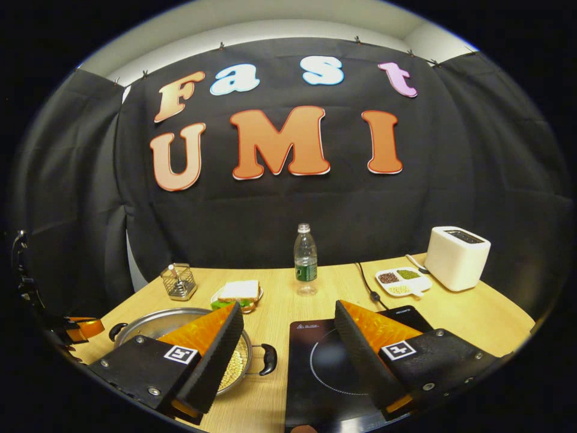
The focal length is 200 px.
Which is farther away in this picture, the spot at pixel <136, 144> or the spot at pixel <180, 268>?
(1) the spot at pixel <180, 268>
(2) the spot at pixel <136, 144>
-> (2)
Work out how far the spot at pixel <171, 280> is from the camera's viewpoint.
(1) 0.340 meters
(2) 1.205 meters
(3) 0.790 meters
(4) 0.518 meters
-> (4)
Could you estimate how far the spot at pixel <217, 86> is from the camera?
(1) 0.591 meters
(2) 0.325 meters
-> (1)
